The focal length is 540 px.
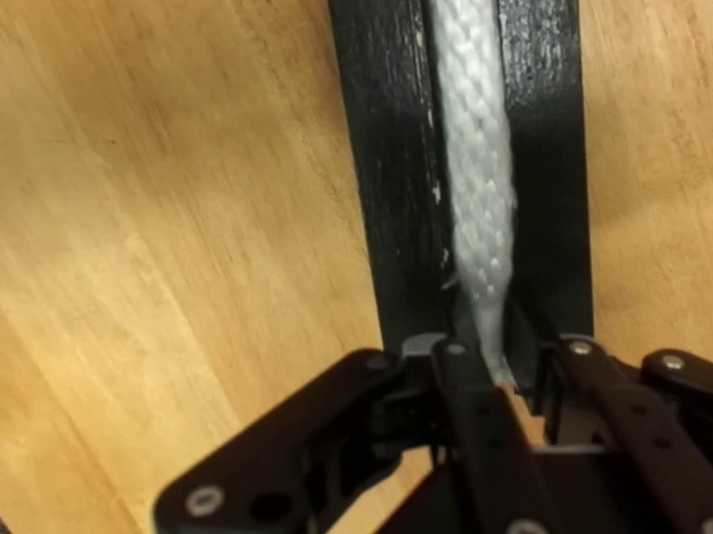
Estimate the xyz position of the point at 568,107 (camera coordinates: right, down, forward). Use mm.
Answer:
(59, -44, 148)

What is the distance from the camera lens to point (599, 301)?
0.22 meters

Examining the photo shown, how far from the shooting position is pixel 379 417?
0.12 meters

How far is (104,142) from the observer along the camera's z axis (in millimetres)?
230

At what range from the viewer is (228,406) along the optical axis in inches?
10.14

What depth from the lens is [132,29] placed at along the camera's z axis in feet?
0.71

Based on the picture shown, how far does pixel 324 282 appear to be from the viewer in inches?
9.28

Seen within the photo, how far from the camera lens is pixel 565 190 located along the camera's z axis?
154 mm

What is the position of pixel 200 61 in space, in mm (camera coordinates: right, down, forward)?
(-60, -80, 217)

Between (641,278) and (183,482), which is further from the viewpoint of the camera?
(641,278)

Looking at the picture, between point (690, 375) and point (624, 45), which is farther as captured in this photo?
point (624, 45)

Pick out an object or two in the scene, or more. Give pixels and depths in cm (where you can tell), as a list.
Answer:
- rope (474, 126)
- board (397, 223): 16.5 cm

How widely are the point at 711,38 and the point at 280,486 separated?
0.681ft

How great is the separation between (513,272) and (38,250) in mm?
204

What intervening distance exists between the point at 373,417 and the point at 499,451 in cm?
3.6

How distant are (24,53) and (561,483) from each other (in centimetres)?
24.5

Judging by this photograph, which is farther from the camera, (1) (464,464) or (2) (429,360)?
(2) (429,360)

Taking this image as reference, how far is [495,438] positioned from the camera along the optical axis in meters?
0.09
